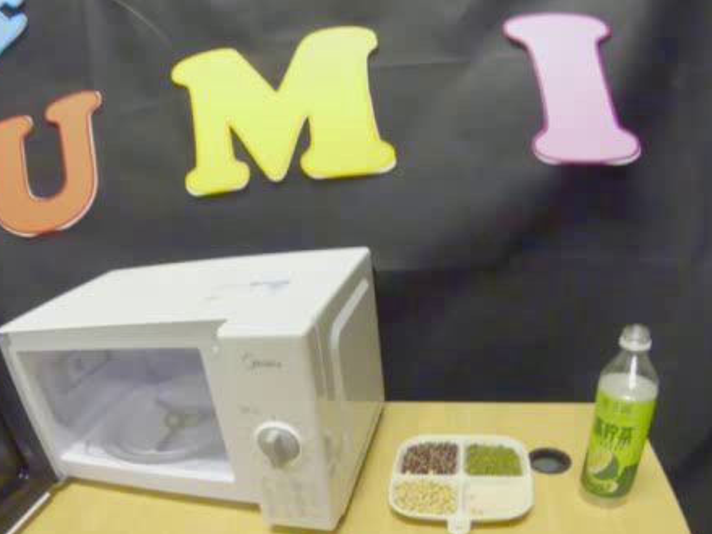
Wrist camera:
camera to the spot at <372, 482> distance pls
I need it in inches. 21.6 in
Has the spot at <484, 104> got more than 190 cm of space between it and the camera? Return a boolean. False
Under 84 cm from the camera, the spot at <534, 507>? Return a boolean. True
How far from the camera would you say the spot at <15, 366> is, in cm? 52.5 cm
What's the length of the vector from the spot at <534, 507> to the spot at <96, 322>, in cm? 52.0 cm
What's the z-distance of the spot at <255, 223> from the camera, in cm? 90.1 cm
